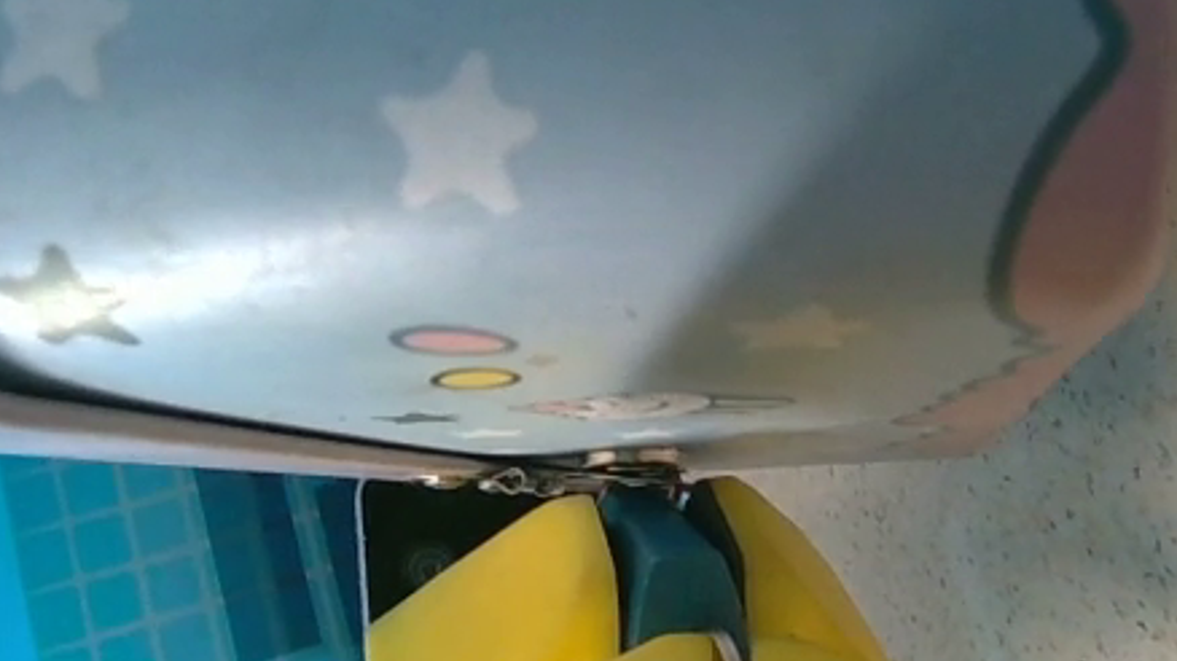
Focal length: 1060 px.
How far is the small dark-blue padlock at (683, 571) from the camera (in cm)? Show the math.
Real span ~ 1.1 cm
Opposite edges: (620, 582), (729, 564)
Span in pixels = sqrt((729 - 620)**2 + (582 - 564)**2) = 110 px
Distance = focal length * real span / span in pixels = 1060 * 1.1 / 110 = 10.6 cm
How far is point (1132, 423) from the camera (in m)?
0.20
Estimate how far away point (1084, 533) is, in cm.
22.2
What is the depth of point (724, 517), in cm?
10.7
